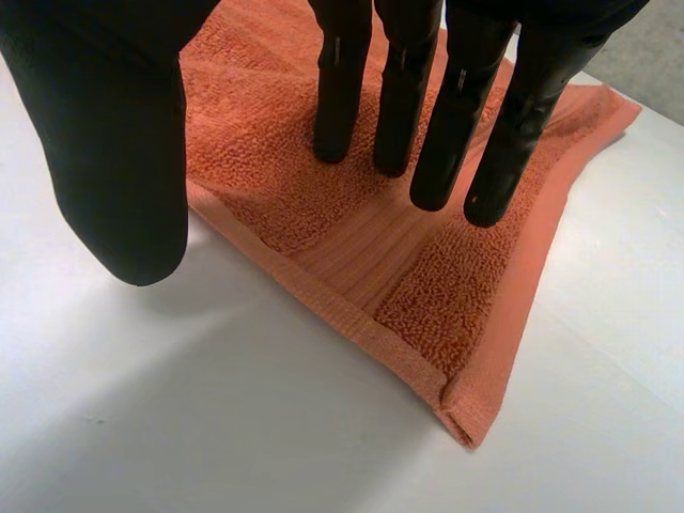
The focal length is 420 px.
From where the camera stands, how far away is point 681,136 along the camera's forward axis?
18.35 inches

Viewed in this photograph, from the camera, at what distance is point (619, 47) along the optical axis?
544mm

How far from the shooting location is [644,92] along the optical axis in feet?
1.78

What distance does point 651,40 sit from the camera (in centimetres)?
52.2
